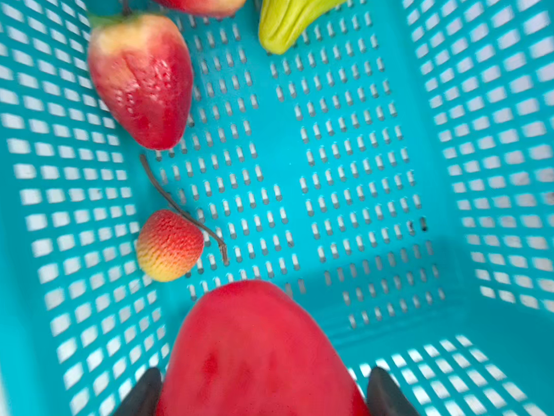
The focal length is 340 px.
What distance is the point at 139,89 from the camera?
0.19 metres

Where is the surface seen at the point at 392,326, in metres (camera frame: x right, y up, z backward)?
(0.078, -0.074, -0.237)

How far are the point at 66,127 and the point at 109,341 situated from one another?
0.11 m

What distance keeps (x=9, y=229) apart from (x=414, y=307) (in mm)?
233

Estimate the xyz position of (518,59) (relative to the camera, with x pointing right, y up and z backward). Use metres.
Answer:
(0.112, 0.065, -0.160)

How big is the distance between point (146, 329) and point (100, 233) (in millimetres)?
61

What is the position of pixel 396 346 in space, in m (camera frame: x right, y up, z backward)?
(0.077, -0.083, -0.228)

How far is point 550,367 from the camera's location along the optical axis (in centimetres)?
17.2

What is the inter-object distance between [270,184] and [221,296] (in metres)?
0.15

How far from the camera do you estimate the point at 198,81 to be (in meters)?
0.23

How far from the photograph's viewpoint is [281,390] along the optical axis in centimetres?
7.1

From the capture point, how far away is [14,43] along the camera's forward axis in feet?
0.52

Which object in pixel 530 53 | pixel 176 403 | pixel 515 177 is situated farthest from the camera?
pixel 515 177

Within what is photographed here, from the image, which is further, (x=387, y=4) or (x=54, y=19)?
(x=387, y=4)

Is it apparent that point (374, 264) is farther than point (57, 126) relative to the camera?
Yes

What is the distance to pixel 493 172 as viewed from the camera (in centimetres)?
19.1

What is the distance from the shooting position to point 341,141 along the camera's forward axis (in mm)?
235

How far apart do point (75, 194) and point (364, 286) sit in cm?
18.4

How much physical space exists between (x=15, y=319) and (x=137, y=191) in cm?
10.6

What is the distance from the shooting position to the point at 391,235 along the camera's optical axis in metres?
0.24

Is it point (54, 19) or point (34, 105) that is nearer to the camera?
point (34, 105)

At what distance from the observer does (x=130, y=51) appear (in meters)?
0.18

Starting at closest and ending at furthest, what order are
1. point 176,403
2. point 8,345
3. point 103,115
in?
point 176,403
point 8,345
point 103,115
